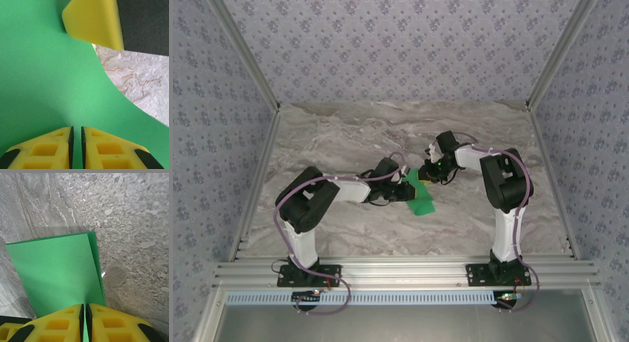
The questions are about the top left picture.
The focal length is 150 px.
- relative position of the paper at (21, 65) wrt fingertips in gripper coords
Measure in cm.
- 2.8 cm left, then 4.7 cm up, then 0.1 cm forward.
